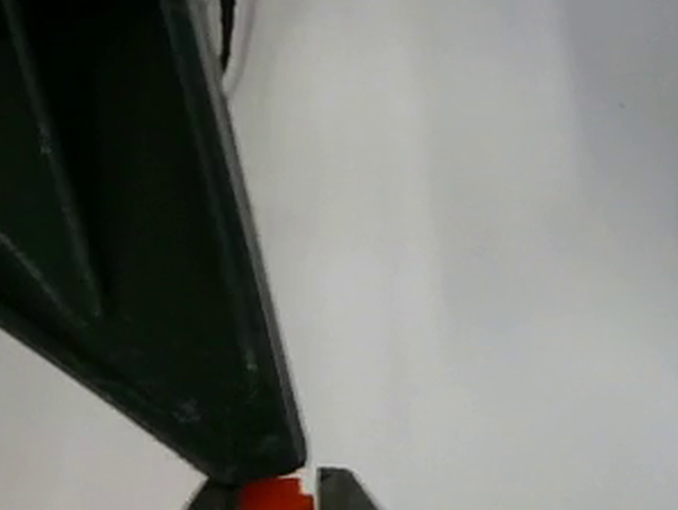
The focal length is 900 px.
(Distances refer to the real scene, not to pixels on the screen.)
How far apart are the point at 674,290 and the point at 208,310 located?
210 mm

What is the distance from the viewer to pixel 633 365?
11.70 inches

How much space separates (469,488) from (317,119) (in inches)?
9.11

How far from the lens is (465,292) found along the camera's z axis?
0.37 m

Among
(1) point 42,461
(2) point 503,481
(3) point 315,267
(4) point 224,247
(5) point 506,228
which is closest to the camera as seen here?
(4) point 224,247

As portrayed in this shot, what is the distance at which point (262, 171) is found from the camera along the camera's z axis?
53.0cm

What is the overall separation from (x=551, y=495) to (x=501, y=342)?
0.207 feet

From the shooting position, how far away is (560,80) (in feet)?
1.17

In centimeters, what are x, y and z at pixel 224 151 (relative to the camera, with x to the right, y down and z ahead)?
(-1.6, -1.4, 12.6)

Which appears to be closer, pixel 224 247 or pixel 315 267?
pixel 224 247

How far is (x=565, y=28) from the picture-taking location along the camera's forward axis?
360 millimetres

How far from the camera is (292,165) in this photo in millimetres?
504

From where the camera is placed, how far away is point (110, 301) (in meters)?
0.12

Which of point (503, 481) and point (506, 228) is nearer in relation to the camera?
point (503, 481)

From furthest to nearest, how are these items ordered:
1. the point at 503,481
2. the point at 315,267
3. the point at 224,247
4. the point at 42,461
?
the point at 42,461, the point at 315,267, the point at 503,481, the point at 224,247

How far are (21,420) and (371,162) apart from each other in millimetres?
491

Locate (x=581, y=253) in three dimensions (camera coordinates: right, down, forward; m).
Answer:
(0.086, 0.000, 0.326)

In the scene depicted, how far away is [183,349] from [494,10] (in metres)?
0.31

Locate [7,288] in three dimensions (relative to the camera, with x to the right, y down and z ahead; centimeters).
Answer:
(-4.6, 0.5, 12.3)

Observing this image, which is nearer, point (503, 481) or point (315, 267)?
point (503, 481)

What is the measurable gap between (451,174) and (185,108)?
0.907 ft

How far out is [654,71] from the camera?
32.1 centimetres

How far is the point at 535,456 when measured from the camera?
0.32 meters
